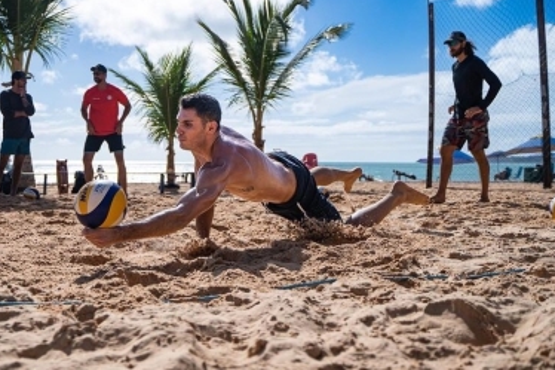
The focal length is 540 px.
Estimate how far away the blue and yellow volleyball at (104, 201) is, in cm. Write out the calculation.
Opposite edges: (74, 204), (127, 204)
Physical span ≈ 27.4 cm
Apparent span = 127 - 74 = 53 px
Depth = focal length * physical span / apparent span = 540 * 27.4 / 53 = 279.2 cm
